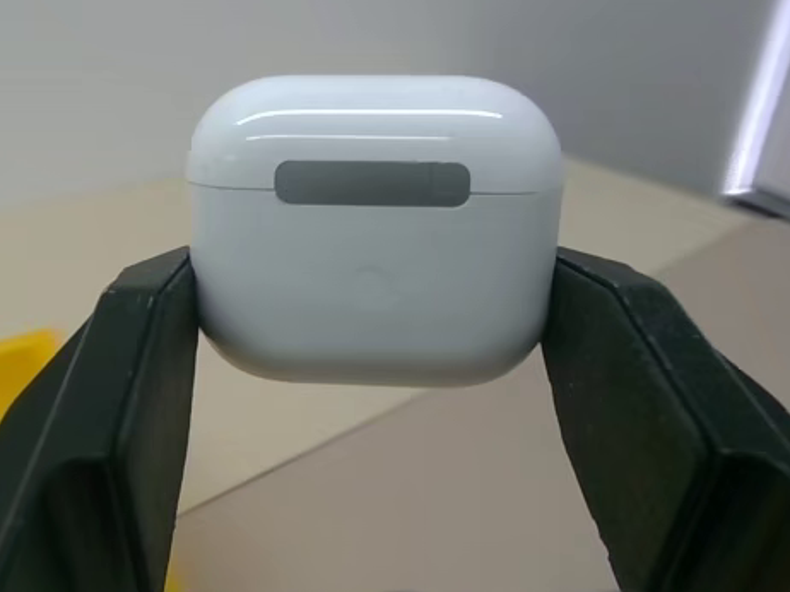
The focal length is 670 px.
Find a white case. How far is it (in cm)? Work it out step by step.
Location: (378, 211)
Edges: (194, 231), (556, 231)
Apparent size = 556 - 194 = 362 px
Physical size ≈ 4.7 cm
Distance from the camera = focal length × physical size / apparent size = 670 × 4.7 / 362 = 8.7 cm
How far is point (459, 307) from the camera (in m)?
0.086
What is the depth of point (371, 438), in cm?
32.5
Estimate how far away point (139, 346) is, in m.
0.071
